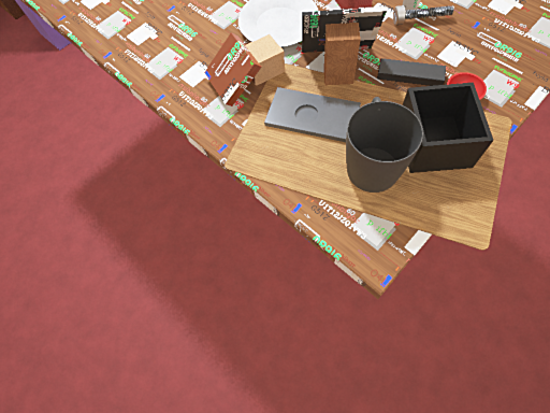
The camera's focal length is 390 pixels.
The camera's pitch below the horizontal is 65 degrees.
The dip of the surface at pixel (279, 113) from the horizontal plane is 0 degrees.
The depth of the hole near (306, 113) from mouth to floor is 0.5cm.
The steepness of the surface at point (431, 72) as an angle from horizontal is 1 degree.
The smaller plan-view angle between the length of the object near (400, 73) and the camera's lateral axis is 13 degrees.
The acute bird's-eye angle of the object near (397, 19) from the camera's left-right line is 3 degrees.
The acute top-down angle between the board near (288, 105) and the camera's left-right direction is 17 degrees.
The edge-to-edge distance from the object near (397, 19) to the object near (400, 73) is 9.0cm.
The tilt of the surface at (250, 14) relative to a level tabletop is 21 degrees.
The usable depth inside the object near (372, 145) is 9.5cm.
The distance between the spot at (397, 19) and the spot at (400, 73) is 12.1cm.
